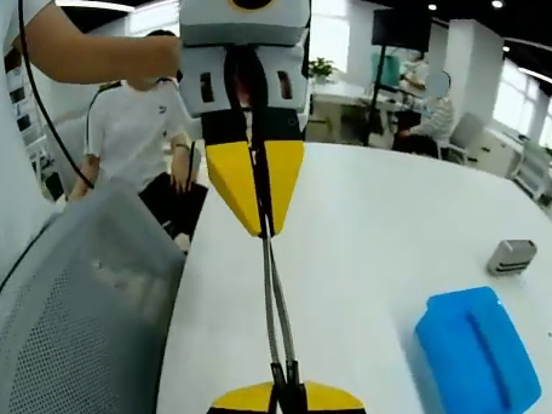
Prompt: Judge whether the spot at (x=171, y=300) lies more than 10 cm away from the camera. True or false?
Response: true

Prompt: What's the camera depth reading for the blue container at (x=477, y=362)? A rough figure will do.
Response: 19 cm

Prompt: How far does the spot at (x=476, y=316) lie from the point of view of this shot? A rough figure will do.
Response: 24 cm

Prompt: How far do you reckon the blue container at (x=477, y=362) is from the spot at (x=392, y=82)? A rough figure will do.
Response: 184 cm

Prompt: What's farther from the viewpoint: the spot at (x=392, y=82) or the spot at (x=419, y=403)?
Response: the spot at (x=392, y=82)

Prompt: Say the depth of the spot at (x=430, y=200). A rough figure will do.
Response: 51 cm

